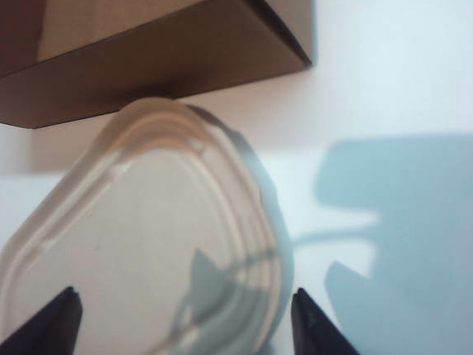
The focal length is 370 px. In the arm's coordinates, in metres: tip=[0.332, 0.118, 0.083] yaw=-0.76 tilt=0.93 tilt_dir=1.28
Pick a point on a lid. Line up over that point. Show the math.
Lid: at (152, 232)
Spot straight below the gripper: (276, 286)
Error right in the picture ≈ -0.064 m
Error up in the picture ≈ 0.021 m
Picture right, in the arm's axes = (cos(yaw), sin(yaw)) = (cos(-0.76), sin(-0.76)) = (0.725, -0.689)
Picture up, in the arm's axes = (-sin(yaw), cos(yaw)) = (0.689, 0.725)
Move = error right × picture right + error up × picture up = -0.064 × (0.725, -0.689) + 0.021 × (0.689, 0.725) = (-0.032, 0.059) m
New position = tip + move = (0.332, 0.118) + (-0.032, 0.059) = (0.300, 0.177) m
Distance to move = √((-0.032)² + 0.059²) = 0.067 m
Already lined up (within 0.02 m)? 0.067 ≥ 0.02, so no
